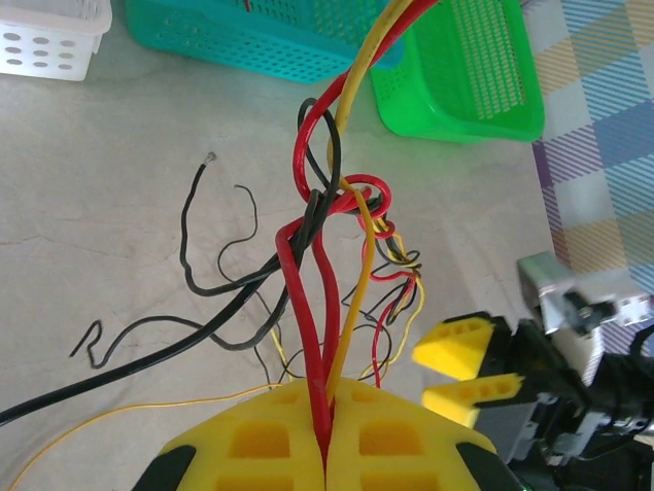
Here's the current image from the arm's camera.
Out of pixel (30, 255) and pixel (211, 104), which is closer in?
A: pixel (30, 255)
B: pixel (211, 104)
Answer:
A
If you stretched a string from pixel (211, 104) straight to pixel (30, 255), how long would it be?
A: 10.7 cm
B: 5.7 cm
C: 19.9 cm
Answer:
C
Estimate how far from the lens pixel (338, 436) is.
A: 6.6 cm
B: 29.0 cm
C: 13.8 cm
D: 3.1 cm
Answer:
A
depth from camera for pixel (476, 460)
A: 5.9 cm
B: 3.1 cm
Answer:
A
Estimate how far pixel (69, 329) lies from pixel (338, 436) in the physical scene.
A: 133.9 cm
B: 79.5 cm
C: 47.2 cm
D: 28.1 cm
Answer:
D
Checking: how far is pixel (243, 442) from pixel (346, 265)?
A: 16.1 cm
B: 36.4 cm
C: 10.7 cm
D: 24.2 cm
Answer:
B
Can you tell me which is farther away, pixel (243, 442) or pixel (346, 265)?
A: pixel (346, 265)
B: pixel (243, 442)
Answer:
A
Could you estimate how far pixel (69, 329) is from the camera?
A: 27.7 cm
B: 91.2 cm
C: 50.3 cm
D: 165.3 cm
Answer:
A
